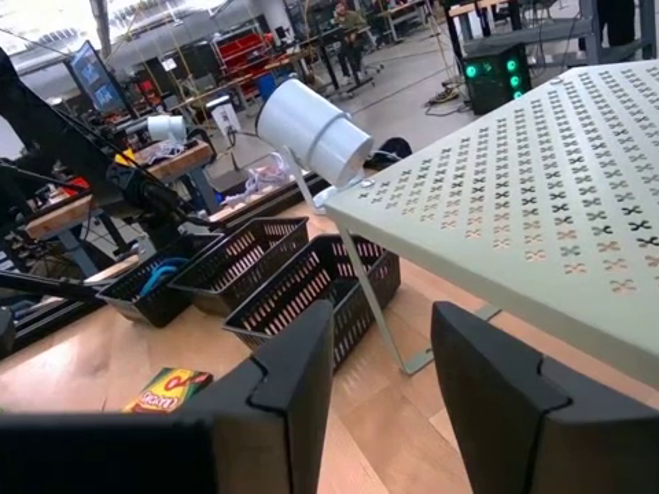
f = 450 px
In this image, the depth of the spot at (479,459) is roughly 78 millimetres.
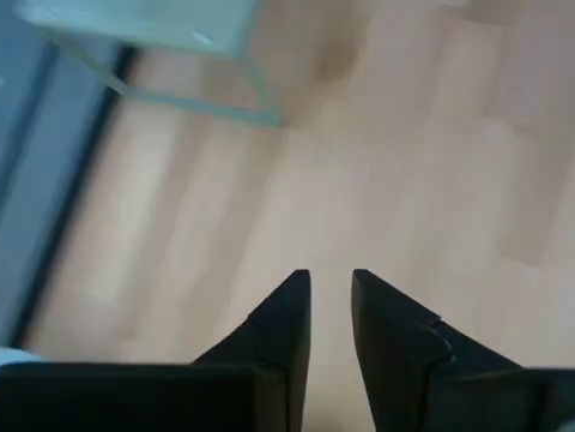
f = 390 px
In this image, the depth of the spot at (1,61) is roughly 1758 millimetres.
